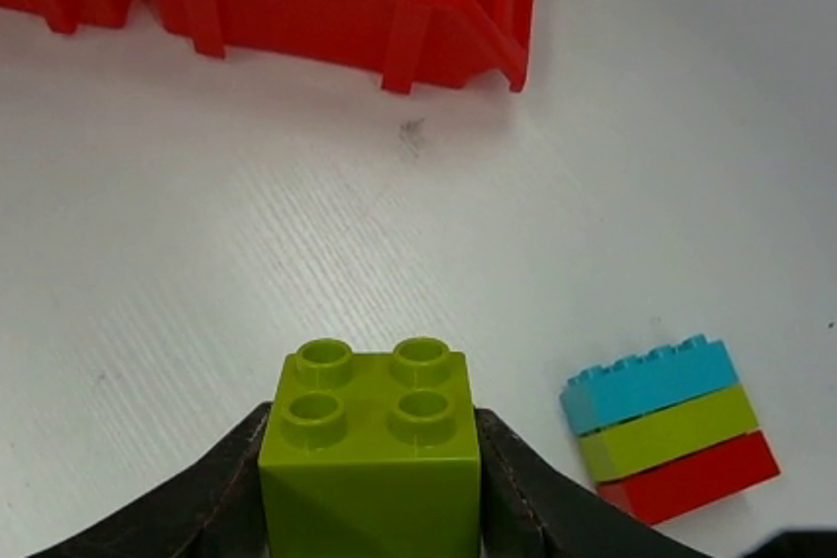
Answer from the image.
* **the teal-blue lego at 635,386 real-world length:** 6.9 centimeters
* **the teal-blue lego at 635,386_width:** 2.3 centimeters
* **the teal-blue lego at 635,386 distance from viewpoint:** 30.8 centimeters
* **the lime green brick at 368,462 depth from viewpoint:** 11.2 centimeters
